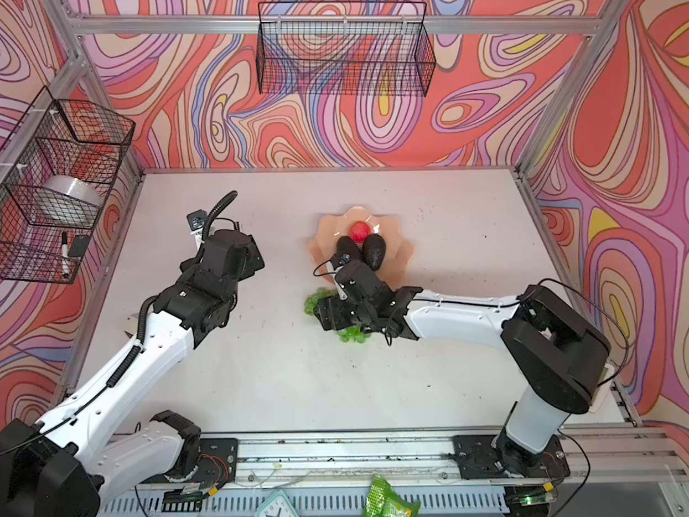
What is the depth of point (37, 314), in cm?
82.8
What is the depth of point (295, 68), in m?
1.039
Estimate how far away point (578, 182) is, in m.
1.033
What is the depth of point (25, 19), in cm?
79.5
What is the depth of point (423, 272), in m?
1.018
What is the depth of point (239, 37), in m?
0.968
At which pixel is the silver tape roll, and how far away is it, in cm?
(70, 198), 71.1 cm
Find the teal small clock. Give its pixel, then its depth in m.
(278, 508), 0.684 m
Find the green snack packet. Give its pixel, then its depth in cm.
(383, 504), 70.1 cm
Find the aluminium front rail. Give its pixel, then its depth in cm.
(651, 458), 77.0 cm
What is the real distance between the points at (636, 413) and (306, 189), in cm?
95.4
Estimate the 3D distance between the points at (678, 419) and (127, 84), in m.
1.385
